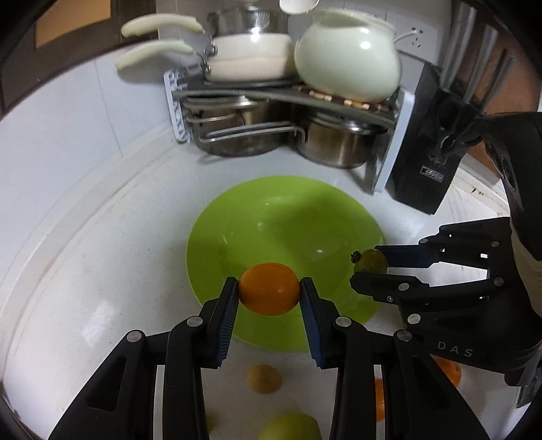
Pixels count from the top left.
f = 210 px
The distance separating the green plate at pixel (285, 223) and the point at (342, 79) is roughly 0.197 m.
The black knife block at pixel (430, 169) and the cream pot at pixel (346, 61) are 0.194 m apart.
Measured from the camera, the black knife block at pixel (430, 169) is 0.231 m away.
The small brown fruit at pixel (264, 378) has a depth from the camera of 0.130 m.
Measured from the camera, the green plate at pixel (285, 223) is 0.252 m away.
